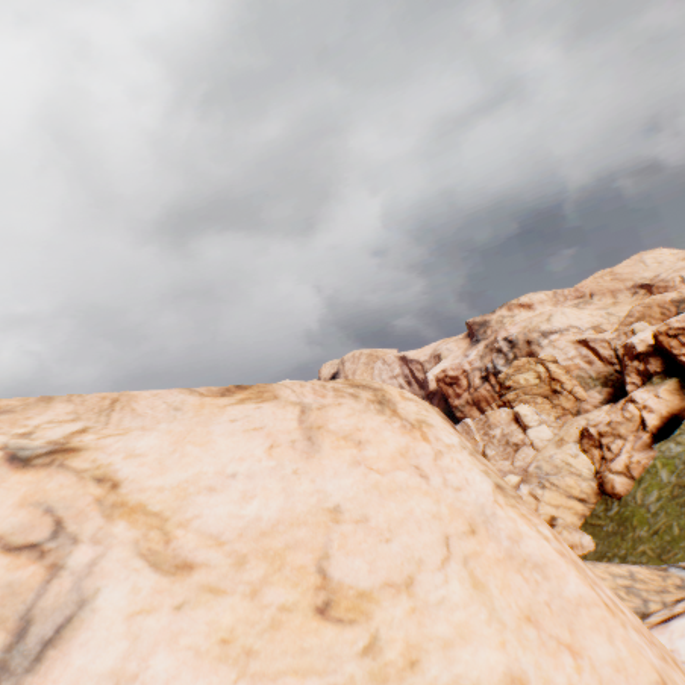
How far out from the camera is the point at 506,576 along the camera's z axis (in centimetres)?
542

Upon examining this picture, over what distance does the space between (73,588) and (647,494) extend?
37.6 meters

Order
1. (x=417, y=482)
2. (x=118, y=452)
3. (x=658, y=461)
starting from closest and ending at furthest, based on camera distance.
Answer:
(x=118, y=452) < (x=417, y=482) < (x=658, y=461)

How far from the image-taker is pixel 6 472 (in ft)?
15.1

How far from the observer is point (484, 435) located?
48865 millimetres

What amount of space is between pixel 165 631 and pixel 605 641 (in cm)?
405

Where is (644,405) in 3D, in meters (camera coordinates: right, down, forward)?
(21.92, 4.52, 38.98)

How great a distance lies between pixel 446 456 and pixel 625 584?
18.1 feet

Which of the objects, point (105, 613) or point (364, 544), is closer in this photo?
point (105, 613)

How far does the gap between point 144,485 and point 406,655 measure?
2.90m

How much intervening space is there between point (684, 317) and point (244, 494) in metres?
42.8

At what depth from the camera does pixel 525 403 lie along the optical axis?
162 ft

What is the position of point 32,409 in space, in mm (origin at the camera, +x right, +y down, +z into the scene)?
(-3828, 836, 5625)

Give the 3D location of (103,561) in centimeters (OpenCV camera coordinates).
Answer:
(-215, 196, 425)

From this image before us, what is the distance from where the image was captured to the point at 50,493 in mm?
4613

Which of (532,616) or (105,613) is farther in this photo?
(532,616)

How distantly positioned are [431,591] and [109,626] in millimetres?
2899

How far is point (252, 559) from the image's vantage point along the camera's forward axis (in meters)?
4.66

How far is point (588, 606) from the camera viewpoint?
212 inches

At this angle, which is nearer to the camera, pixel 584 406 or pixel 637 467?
pixel 637 467

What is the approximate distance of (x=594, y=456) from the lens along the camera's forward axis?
132 feet

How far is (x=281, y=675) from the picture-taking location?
3978 mm

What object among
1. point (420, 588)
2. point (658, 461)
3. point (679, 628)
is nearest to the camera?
point (420, 588)
